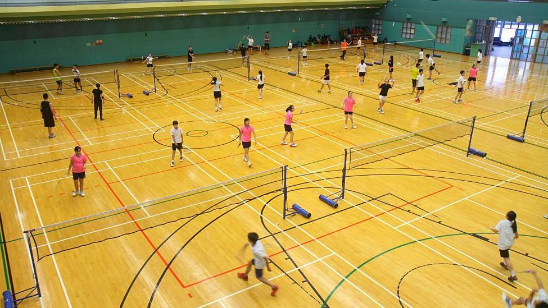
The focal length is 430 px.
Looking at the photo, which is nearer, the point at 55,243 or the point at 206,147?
the point at 55,243

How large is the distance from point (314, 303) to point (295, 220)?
11.5 ft

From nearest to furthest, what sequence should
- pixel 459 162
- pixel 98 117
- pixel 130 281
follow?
pixel 130 281
pixel 459 162
pixel 98 117

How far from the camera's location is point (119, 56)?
3659cm

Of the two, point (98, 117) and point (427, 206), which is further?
point (98, 117)

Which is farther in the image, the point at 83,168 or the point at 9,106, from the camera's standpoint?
the point at 9,106

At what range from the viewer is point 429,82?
30.8 m

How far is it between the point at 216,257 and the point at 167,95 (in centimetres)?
1727

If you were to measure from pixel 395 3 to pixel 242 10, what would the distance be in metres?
18.2

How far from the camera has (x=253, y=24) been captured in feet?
141

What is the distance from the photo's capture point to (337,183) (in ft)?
49.0

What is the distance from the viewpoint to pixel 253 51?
140 ft

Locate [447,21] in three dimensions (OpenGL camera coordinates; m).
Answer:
(17.25, 13.22, -43.16)

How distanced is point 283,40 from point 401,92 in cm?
2108

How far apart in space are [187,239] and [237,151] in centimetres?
658

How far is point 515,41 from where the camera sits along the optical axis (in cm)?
3966

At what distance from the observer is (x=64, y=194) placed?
14.2 m

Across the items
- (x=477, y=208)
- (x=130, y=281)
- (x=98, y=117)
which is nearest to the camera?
(x=130, y=281)

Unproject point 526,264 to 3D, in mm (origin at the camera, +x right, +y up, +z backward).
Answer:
(6300, -2764, -10812)

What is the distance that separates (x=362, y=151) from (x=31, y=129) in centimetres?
1526

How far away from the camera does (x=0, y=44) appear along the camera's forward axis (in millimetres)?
31281

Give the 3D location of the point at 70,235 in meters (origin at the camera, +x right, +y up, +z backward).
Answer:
(-4.80, -1.93, -10.21)

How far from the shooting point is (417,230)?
482 inches
